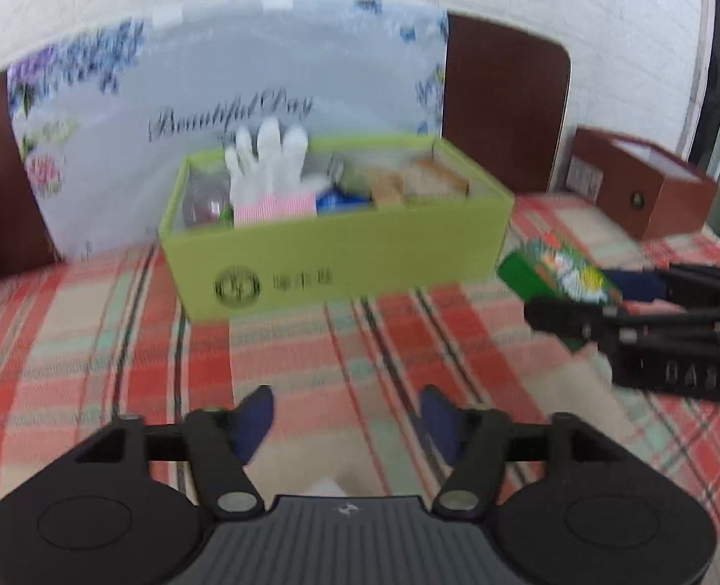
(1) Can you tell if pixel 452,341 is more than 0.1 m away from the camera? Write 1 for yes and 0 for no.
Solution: 1
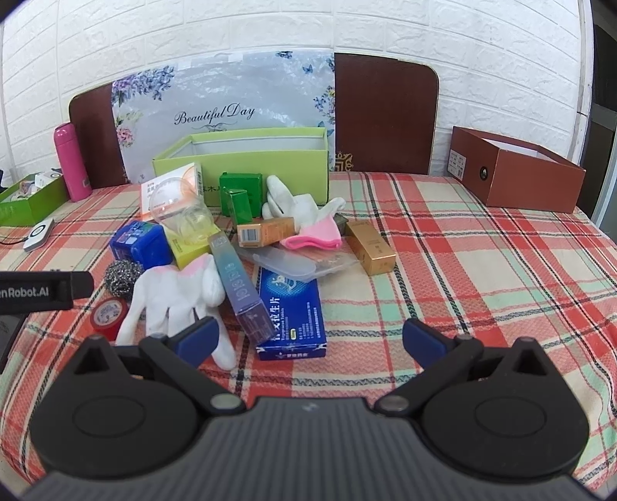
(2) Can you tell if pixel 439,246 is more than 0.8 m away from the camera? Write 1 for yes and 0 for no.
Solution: 0
